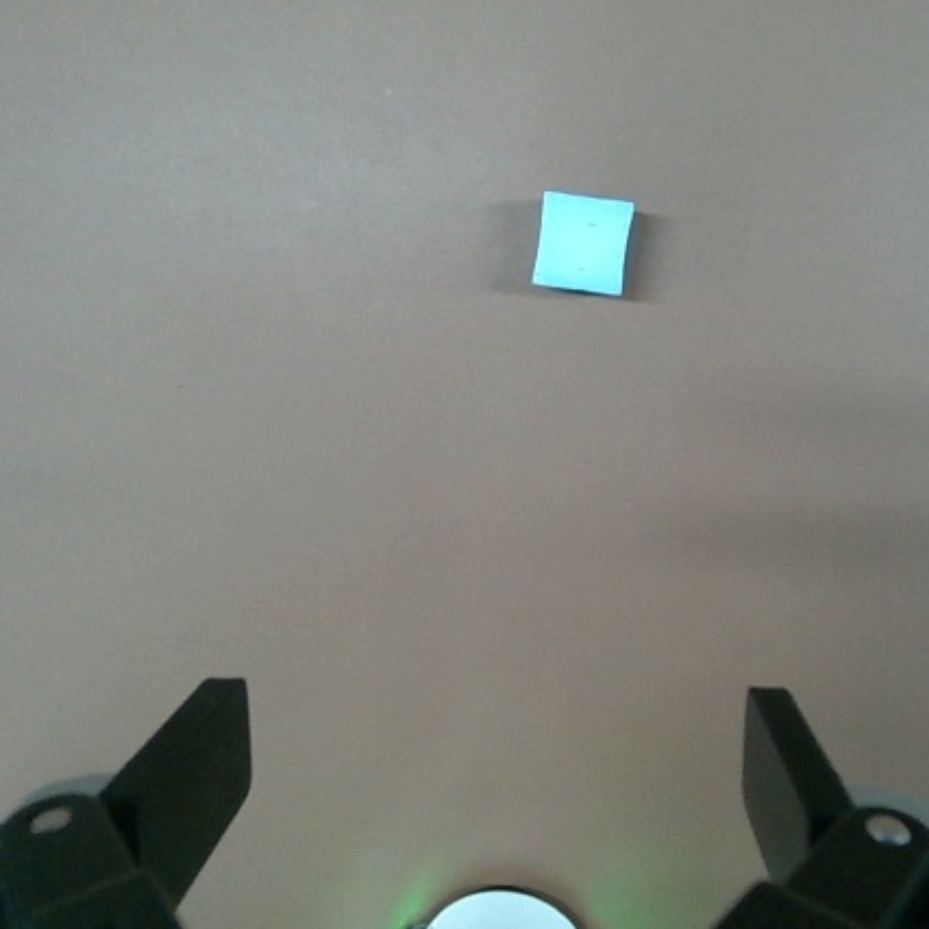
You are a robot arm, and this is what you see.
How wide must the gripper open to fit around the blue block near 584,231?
5.6 centimetres.

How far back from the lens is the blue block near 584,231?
55.8 centimetres.

